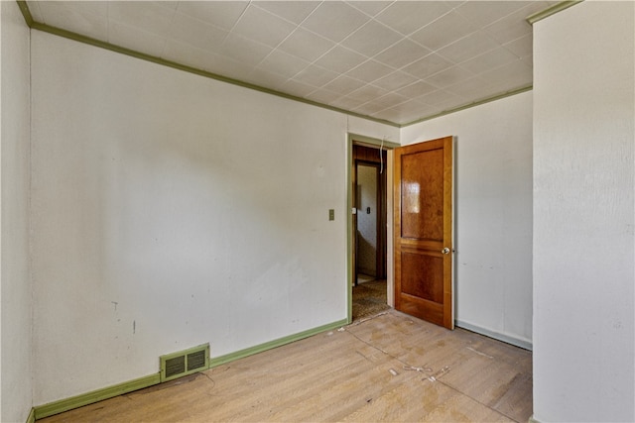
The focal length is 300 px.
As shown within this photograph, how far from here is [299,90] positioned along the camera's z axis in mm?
2820

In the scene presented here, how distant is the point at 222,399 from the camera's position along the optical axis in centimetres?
205

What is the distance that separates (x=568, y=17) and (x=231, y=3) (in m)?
1.85

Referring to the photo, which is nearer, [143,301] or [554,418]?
[554,418]

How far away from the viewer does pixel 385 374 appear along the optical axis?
2.34m

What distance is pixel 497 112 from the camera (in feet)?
9.67

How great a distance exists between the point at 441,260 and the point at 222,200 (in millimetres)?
2385

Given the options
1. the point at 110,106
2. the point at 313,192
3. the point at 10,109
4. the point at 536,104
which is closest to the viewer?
the point at 10,109

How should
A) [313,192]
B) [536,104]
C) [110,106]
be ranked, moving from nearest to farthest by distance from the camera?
1. [536,104]
2. [110,106]
3. [313,192]

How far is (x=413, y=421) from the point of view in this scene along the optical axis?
72.1 inches

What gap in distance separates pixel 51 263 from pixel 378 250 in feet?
15.2

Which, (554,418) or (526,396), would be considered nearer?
(554,418)

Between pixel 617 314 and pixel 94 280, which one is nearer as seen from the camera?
pixel 617 314

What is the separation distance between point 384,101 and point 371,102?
0.43 ft

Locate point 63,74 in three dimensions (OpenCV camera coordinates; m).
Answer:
(-1.63, -0.88, 1.89)

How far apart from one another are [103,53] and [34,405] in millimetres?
2292

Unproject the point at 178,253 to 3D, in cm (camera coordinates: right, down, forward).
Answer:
(-109, 33, 231)

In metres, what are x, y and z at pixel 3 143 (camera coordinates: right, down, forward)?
(-1.44, -0.31, 1.36)

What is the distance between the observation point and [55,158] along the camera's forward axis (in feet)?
6.15

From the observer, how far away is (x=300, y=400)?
6.71 ft

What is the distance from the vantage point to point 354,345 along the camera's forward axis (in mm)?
2863

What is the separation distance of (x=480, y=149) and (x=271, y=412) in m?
3.04

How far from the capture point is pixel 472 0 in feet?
5.25
